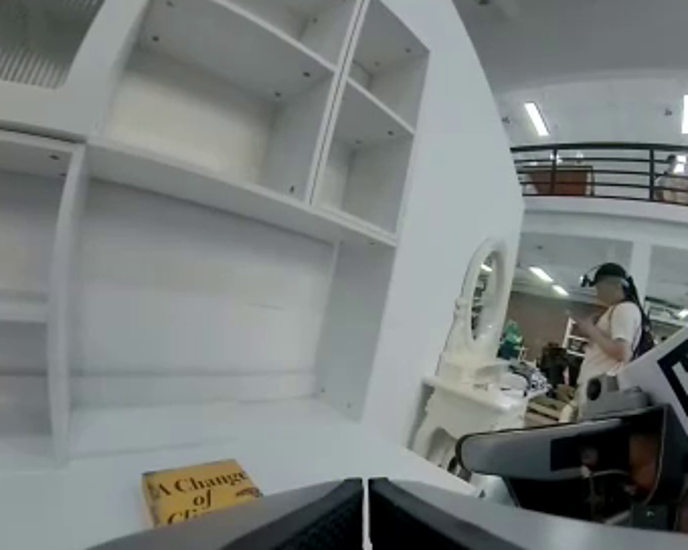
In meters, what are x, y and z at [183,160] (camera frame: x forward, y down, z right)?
(0.467, -0.191, -0.258)

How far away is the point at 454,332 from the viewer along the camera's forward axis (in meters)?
1.597

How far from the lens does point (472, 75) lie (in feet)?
4.965

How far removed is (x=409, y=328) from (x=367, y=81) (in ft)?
3.209

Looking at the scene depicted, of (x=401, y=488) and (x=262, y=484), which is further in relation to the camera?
(x=262, y=484)

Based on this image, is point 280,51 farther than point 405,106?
No

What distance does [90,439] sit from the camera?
1.412ft

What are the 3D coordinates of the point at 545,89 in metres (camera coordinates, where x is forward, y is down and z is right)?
(4.097, -3.090, 3.109)

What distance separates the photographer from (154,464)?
0.428 meters

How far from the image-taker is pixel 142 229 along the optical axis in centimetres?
63.8

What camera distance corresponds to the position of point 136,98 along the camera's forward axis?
59.3 centimetres

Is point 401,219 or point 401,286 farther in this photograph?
point 401,286

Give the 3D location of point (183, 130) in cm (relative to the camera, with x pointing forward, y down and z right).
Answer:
(67.3, -35.2, -37.7)

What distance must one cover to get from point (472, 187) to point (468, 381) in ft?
3.422

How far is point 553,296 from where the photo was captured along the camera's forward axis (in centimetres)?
468.5

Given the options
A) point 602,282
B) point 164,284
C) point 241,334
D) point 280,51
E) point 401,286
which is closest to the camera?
point 280,51

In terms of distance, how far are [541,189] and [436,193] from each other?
12.035 feet

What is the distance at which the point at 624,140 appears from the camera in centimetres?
340.8

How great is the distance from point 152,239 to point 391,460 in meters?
0.753

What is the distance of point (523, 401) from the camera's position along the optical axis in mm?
1278

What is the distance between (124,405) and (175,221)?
0.449 meters

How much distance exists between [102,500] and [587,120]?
5.986 meters

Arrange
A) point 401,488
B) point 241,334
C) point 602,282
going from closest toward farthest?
point 401,488 → point 241,334 → point 602,282
